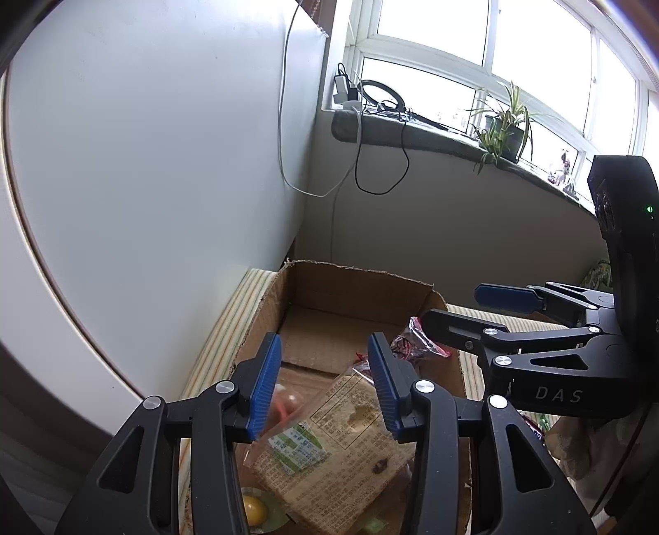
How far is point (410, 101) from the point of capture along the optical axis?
102.9 centimetres

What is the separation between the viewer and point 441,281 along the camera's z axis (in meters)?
0.734

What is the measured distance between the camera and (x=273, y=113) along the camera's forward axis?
28.8cm

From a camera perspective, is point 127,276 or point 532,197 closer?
point 127,276

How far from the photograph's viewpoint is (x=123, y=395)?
0.111 m

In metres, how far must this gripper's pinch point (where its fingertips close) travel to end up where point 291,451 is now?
0.082

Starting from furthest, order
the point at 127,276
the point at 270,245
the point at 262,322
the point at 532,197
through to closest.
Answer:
the point at 532,197 > the point at 270,245 > the point at 262,322 > the point at 127,276

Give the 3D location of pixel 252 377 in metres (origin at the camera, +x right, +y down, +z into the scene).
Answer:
(-0.026, 0.038, 0.083)

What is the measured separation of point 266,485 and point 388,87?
4.050ft

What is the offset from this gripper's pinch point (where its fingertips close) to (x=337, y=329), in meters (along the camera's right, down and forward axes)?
(0.014, 0.026, 0.138)

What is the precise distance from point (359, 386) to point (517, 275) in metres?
0.813

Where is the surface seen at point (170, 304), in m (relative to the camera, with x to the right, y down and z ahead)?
(-0.122, 0.024, 0.173)

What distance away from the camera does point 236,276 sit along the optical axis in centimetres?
30.5

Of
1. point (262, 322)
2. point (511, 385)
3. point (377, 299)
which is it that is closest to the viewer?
point (511, 385)

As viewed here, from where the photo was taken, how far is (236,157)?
0.762 feet

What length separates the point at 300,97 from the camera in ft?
1.244

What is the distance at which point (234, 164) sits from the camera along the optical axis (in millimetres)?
234

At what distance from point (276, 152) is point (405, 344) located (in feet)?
1.032

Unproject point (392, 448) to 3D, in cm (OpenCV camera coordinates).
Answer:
(4.2, 10.9, 12.7)

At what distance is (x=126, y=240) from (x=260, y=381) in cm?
11.5

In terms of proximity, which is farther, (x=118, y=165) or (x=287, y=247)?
(x=287, y=247)

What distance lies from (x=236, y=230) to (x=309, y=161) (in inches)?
15.13

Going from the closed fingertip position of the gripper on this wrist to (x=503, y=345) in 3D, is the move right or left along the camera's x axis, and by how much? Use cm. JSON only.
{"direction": "right", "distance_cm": 7.8}

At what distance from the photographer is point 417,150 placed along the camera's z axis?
0.538 metres

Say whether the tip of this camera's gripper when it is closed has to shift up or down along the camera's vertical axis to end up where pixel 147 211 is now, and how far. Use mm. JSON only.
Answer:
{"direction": "up", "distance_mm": 74}

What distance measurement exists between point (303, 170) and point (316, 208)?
0.140 meters

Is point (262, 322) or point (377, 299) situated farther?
point (377, 299)
